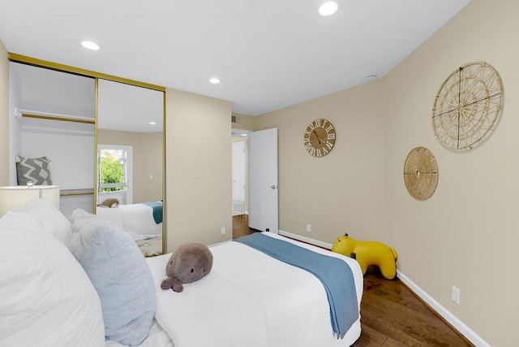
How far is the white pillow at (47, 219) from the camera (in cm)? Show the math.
Endpoints: (26, 204), (68, 234)
Actual size ≈ 29.9 cm
Apparent size = √((68 - 26)² + (234 - 204)²) = 52 px
Focal length ≈ 230 px
Distance = focal length × actual size / apparent size = 230 × 29.9 / 52 = 132.2 cm
